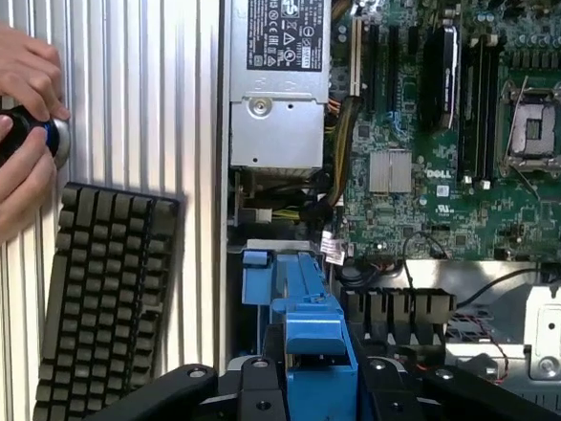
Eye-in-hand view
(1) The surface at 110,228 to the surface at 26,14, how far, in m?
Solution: 0.261 m.
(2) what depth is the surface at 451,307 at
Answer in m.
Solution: 0.335 m.
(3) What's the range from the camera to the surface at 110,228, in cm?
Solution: 39.9 cm.
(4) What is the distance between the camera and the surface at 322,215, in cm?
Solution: 34.4 cm.
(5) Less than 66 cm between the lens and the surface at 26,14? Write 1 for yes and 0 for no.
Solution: 1
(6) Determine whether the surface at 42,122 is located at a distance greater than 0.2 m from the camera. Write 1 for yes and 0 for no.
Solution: 1
